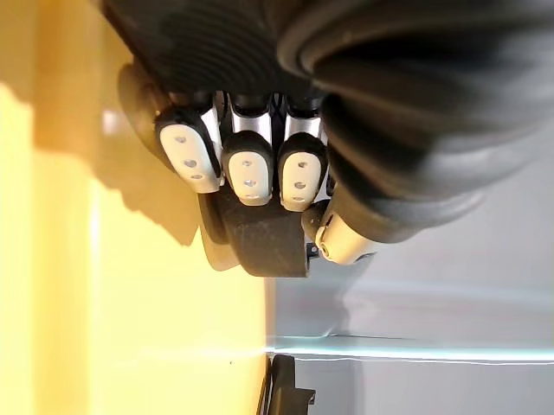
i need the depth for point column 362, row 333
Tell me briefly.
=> Close to 77.4 cm.
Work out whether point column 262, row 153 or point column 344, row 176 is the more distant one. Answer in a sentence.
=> Point column 262, row 153 is further.
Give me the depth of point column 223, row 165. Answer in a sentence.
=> That's 10.5 cm.
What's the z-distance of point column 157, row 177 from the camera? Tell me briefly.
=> 9.8 cm.
